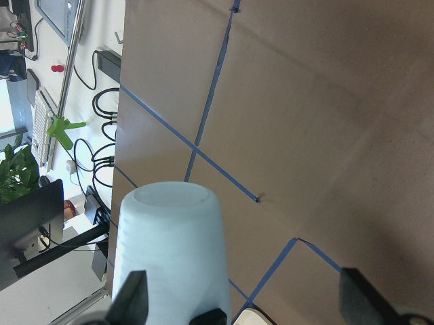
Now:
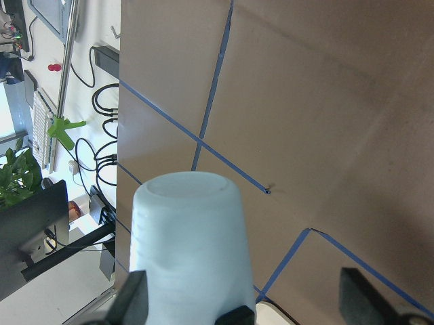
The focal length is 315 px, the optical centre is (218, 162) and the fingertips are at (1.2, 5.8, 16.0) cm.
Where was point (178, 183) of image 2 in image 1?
[164, 191]
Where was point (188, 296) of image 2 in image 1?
[166, 298]
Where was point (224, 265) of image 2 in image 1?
[202, 269]
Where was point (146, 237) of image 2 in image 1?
[130, 241]
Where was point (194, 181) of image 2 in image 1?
[178, 191]
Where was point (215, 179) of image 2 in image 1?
[197, 190]
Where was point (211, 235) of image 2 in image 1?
[191, 241]
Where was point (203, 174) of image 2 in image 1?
[187, 185]
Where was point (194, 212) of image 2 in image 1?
[176, 219]
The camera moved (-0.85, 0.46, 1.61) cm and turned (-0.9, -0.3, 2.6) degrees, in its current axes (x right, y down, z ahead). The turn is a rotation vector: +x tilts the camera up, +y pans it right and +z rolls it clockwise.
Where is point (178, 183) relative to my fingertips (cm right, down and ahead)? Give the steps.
In image 1: (164, 191)
Lens distortion: small
With the camera's turn undone = (164, 191) rotated by (0.9, 0.3, -2.6) degrees = (167, 188)
Shift in x = 167 - 178 = -11 px
Pixels from centre = 167 - 218 = -51 px
Depth = (focal length × move right - pixels from centre × move ahead) / shift = (315 × (-0.85) - (-51) × 1.61) / (-11) = (-267.75 - (-82.11)) / (-11) = -185.64 / (-11) = 16.9 cm
Right of the camera = (x - centre x) × depth / focal length = (178 - 218) × 16.9 / 315 = -2.1 cm
Down from the camera = (y - centre y) × depth / focal length = (183 - 162) × 16.9 / 315 = 1.1 cm
From the fingertips = (right, down, depth) - fingertips = (-2.1, 1.1, 16.9) - (1.2, 5.8, 16.0) = (-3.3, -4.7, 0.9) cm
Between the fingers? no
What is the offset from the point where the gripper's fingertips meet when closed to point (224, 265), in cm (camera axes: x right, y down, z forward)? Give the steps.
In image 1: (202, 269)
Lens distortion: small
With the camera's turn undone = (202, 269) rotated by (0.9, 0.3, -2.6) degrees = (208, 264)
Shift in x = 208 - 224 = -16 px
Pixels from centre = 208 - 218 = -10 px
Depth = (focal length × move right - pixels from centre × move ahead) / shift = (315 × (-0.85) - (-10) × 1.61) / (-16) = (-267.75 - (-16.1)) / (-16) = -251.65 / (-16) = 15.7 cm
Right of the camera = (x - centre x) × depth / focal length = (224 - 218) × 15.7 / 315 = 0.3 cm
Down from the camera = (y - centre y) × depth / focal length = (265 - 162) × 15.7 / 315 = 5.1 cm
From the fingertips = (right, down, depth) - fingertips = (0.3, 5.1, 15.7) - (1.2, 5.8, 16.0) = (-0.9, -0.7, -0.3) cm
Between the fingers? yes
